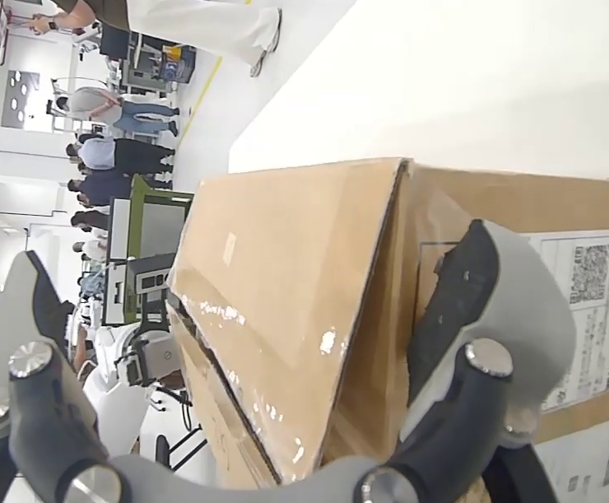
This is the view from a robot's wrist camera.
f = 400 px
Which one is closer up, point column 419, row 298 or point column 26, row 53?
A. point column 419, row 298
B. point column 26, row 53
A
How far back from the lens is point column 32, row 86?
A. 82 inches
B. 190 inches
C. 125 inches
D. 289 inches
B
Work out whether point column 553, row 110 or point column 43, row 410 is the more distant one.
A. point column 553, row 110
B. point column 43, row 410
A
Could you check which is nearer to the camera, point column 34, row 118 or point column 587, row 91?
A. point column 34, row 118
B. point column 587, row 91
B
